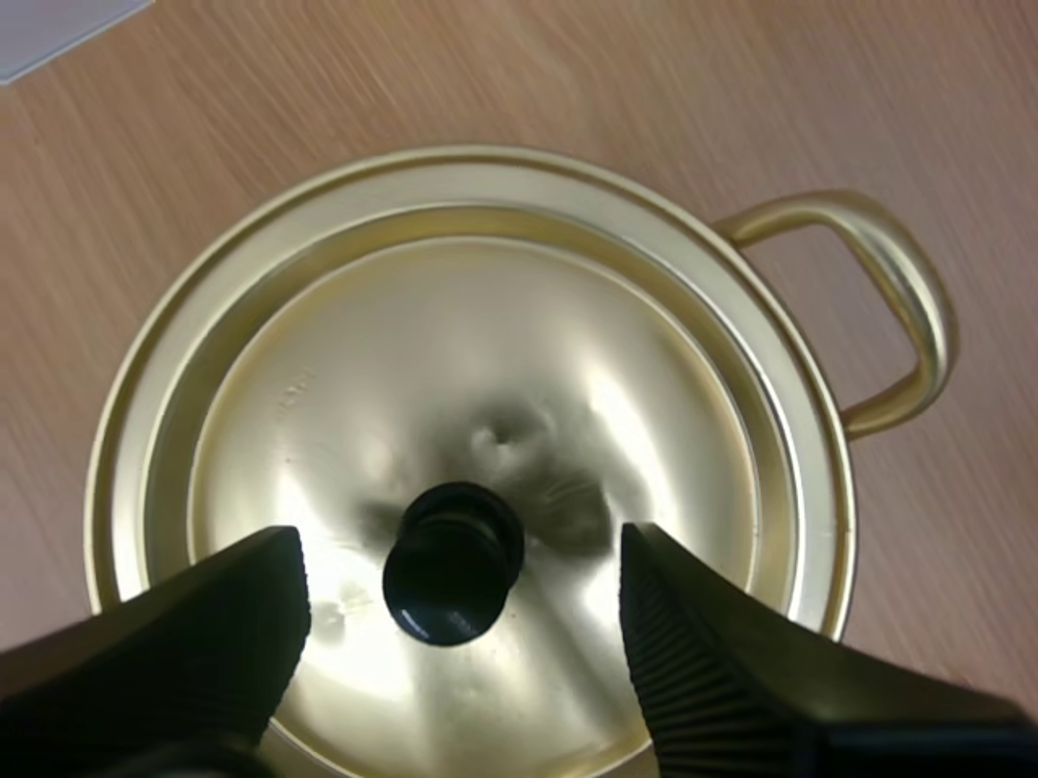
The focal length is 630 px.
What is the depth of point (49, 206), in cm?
20.7
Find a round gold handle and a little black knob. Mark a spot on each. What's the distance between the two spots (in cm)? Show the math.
Round gold handle: pixel (920, 300), depth ≈ 11.2 cm
Little black knob: pixel (451, 563), depth ≈ 11.4 cm
Offset in the image plane ≈ 9.7 cm
Depth offset = 11.4 - 11.2 = 0.2 cm
Distance = sqrt(offset in the image plane^2 + depth offset^2) = sqrt(9.7^2 + 0.2^2) = 9.7 cm
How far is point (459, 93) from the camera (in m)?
0.204
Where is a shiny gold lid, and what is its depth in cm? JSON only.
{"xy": [487, 373], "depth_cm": 14.3}
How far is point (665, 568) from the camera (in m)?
0.099
